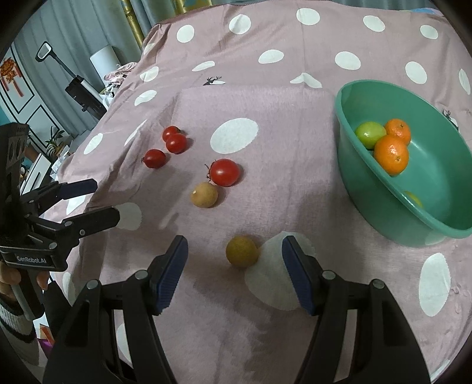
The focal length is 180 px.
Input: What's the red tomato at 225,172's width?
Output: 1.2 inches
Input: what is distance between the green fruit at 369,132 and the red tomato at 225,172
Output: 7.0 inches
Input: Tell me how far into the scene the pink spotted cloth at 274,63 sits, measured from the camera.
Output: 13.7 inches
